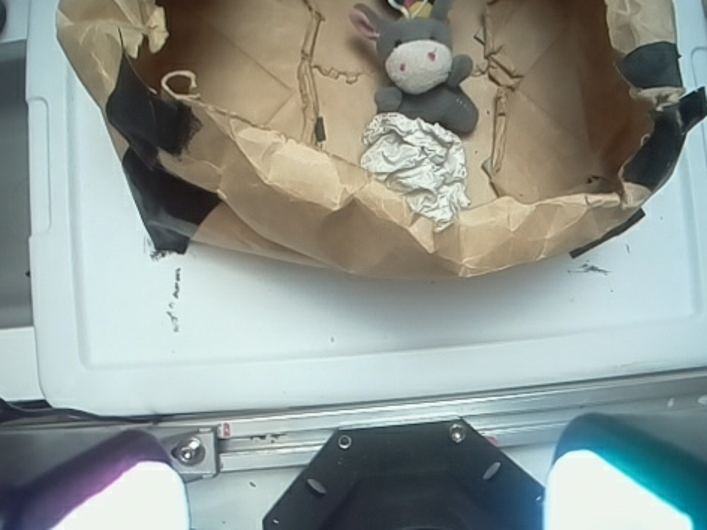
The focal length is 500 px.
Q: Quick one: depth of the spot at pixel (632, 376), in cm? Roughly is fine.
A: 27 cm
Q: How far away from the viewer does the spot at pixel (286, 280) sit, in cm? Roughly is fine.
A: 27 cm
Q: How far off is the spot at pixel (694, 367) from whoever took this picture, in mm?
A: 268 mm
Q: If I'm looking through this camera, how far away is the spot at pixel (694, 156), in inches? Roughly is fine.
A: 11 in
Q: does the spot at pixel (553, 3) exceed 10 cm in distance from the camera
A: yes
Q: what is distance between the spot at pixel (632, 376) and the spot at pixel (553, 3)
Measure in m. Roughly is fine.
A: 0.22 m
